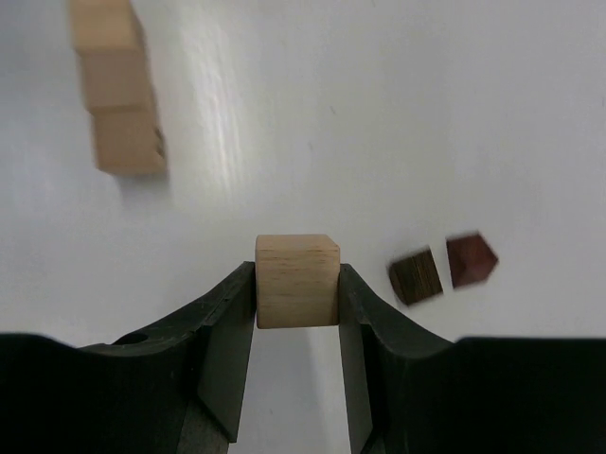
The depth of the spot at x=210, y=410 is 0.08 m.
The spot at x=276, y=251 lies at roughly 0.13 m from the camera.
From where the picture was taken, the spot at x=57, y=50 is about 0.22 m away.
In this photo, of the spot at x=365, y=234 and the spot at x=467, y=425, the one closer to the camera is the spot at x=467, y=425.
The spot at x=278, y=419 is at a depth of 0.26 m.
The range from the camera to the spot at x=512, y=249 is 0.30 m.
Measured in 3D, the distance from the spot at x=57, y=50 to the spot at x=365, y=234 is 0.23 m.
